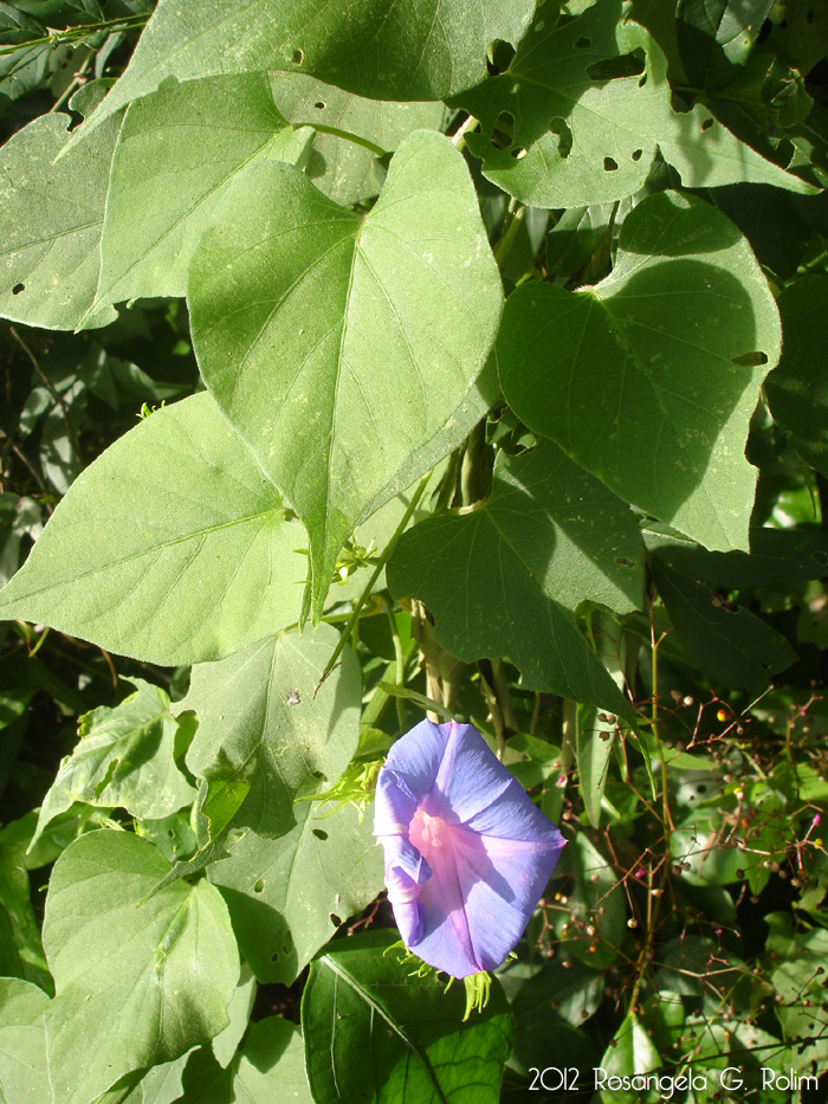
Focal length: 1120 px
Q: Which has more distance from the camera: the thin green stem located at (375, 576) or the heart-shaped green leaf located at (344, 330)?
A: The thin green stem
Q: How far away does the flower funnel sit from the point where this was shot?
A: 32.2 cm
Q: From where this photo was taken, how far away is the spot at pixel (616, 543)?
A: 32.3 cm
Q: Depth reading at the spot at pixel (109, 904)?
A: 40.5 cm
